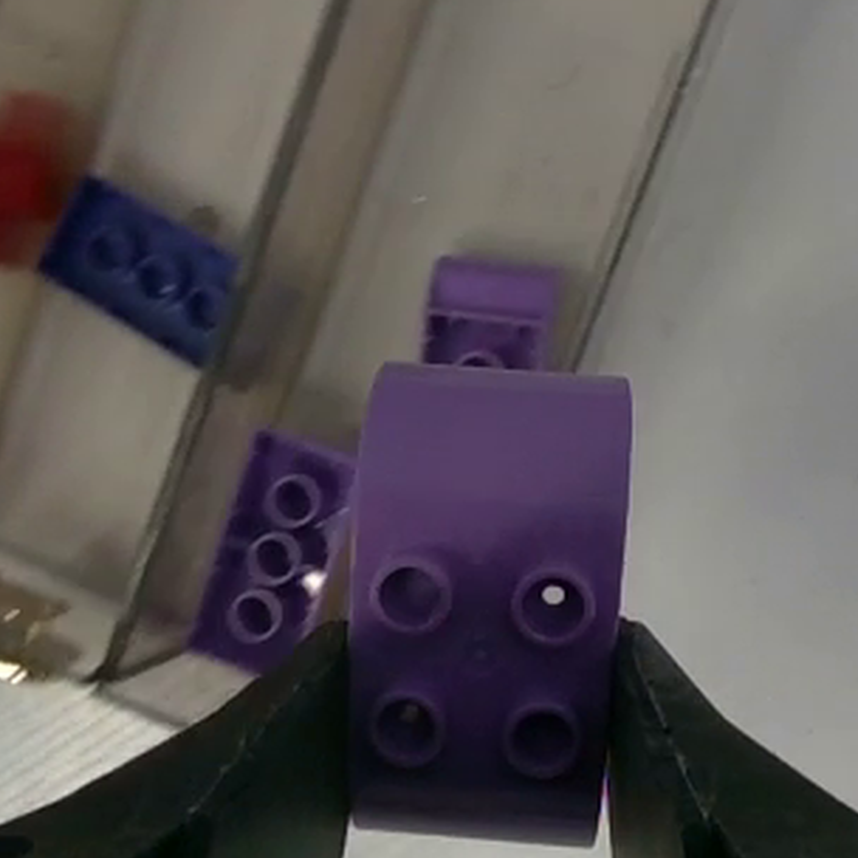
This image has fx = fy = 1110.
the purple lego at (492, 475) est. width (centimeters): 3.1
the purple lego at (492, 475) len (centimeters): 5.7
